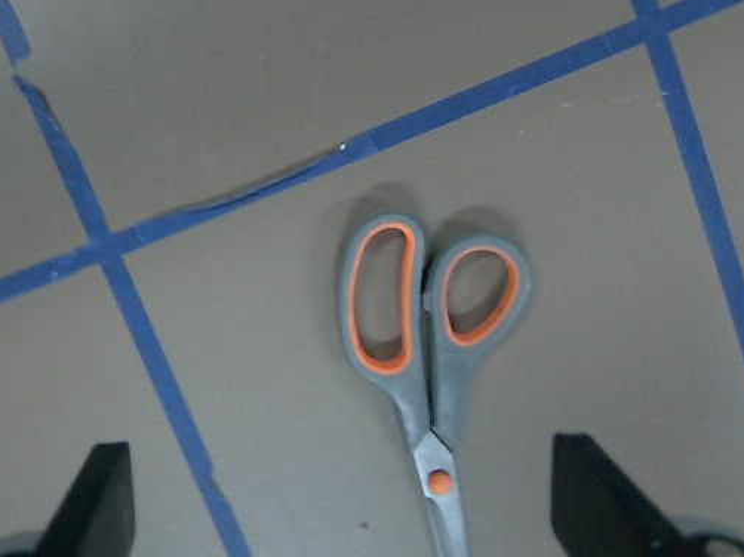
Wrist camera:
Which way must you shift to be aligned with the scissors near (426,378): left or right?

Right

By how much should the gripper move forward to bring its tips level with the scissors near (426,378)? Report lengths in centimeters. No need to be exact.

13 centimeters

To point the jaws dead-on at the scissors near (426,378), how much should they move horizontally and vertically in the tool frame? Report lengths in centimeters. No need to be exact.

Right: 5 centimeters and down: 3 centimeters

